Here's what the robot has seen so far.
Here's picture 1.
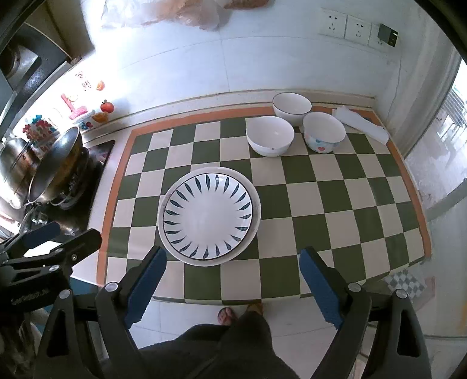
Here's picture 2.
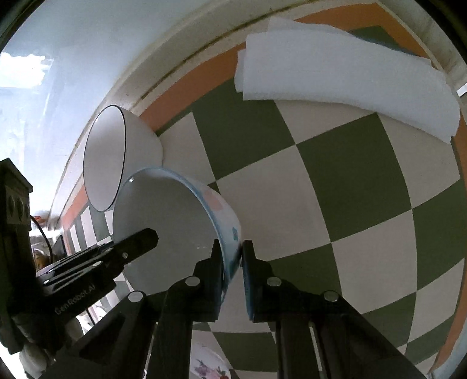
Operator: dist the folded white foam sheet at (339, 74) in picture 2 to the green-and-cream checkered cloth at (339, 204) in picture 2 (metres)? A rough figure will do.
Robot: I'd say 0.10 m.
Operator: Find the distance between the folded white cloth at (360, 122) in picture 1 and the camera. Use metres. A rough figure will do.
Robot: About 0.46 m from the camera.
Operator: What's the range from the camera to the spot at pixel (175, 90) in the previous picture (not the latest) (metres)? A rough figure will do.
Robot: 0.51 m.
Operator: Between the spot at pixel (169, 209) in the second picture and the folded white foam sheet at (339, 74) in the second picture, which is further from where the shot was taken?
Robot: The spot at pixel (169, 209) in the second picture, it's more distant.
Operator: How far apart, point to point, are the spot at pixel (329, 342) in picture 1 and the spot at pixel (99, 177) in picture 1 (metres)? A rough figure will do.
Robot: Roughly 1.43 m in a straight line.
